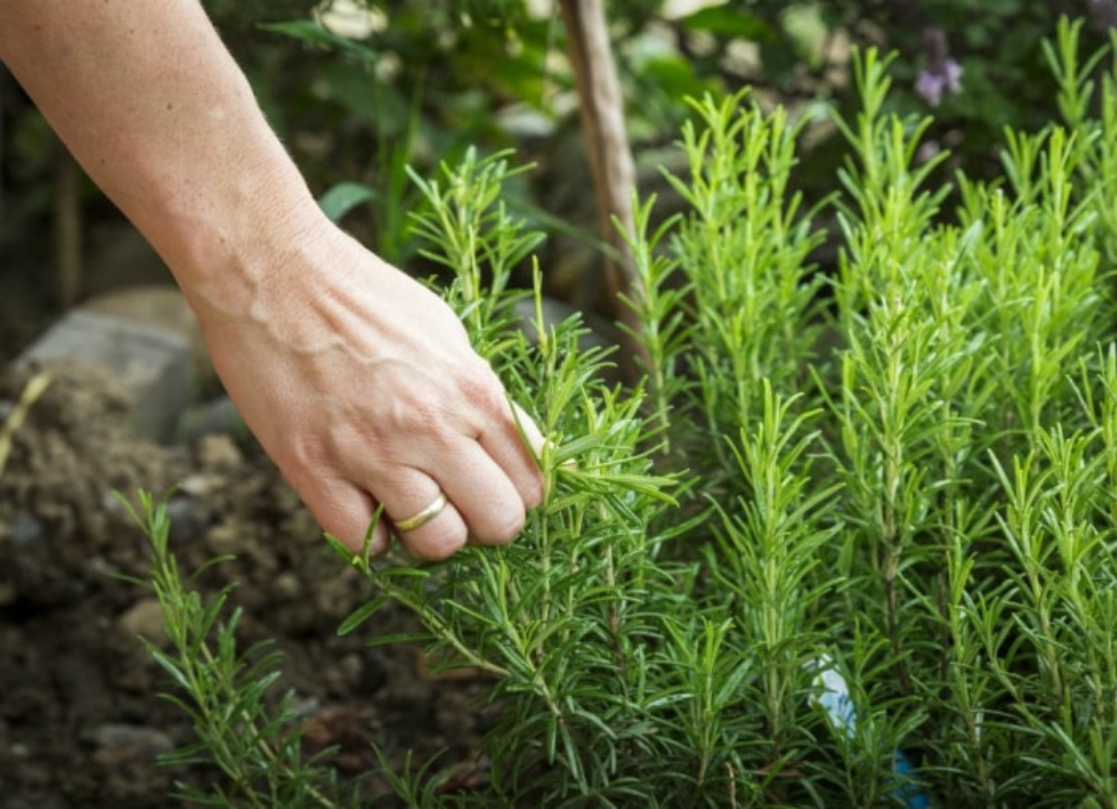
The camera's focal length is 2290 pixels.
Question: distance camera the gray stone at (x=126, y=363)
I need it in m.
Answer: ~1.539 m.

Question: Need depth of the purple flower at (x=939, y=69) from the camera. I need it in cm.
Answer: ~126.3 cm.

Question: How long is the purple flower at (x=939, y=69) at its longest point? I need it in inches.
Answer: ~1.7 in.

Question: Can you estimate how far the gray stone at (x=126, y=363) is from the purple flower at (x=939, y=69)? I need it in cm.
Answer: ~59.1 cm.

